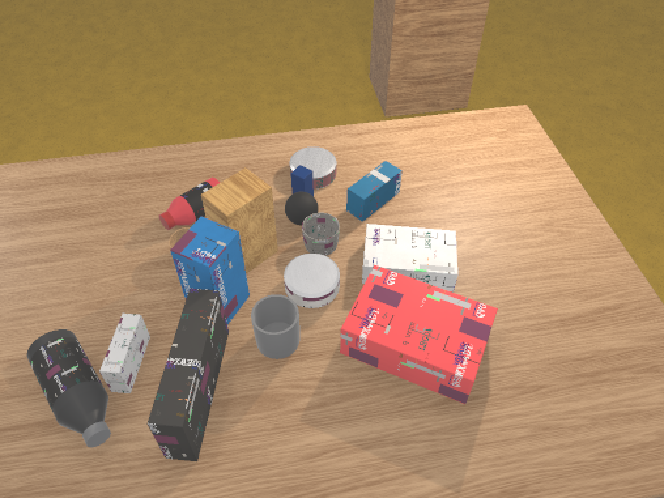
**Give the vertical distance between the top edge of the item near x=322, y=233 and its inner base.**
4 cm.

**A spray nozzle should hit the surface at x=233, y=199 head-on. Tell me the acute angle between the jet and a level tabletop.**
90 deg.

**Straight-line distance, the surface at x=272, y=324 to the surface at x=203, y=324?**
14 cm.

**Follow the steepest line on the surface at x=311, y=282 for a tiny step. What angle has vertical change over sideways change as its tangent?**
0 deg.

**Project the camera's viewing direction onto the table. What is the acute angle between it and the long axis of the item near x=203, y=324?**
5 deg.

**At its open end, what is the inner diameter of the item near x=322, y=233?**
6 cm.

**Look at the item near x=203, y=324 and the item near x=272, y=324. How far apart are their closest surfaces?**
4 cm.

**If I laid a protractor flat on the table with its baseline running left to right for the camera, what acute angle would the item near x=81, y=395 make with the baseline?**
52 deg.

